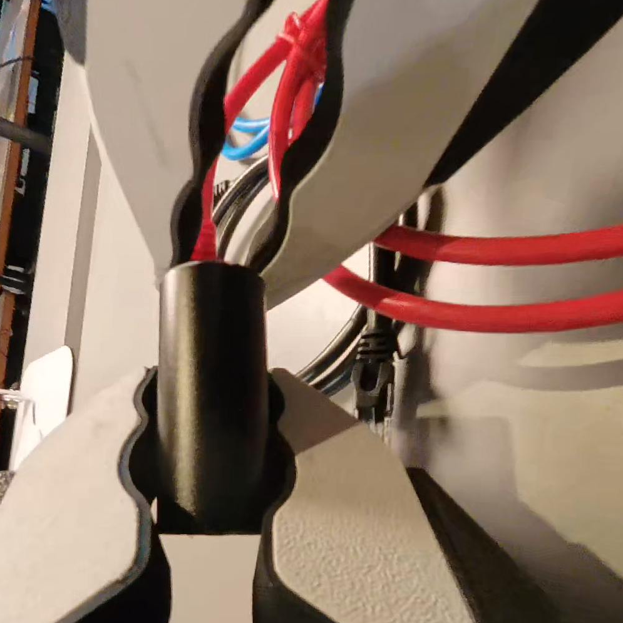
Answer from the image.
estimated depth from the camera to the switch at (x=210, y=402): 3.5 inches
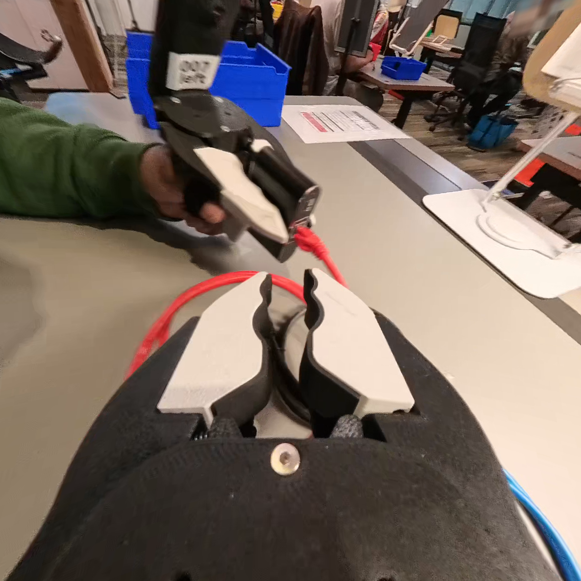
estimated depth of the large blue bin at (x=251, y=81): 18.0 inches
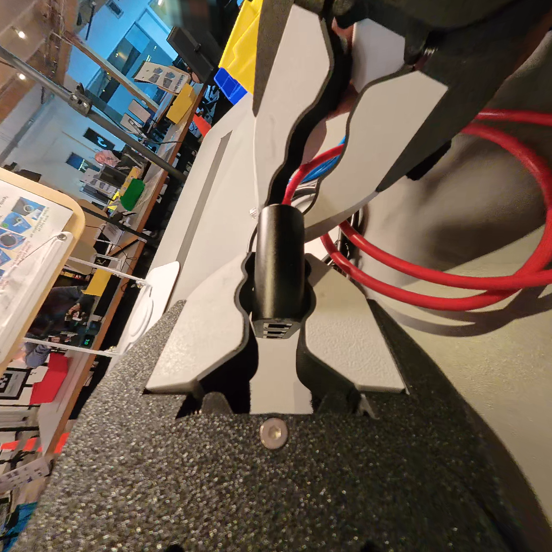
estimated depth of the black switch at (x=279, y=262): 3.7 inches
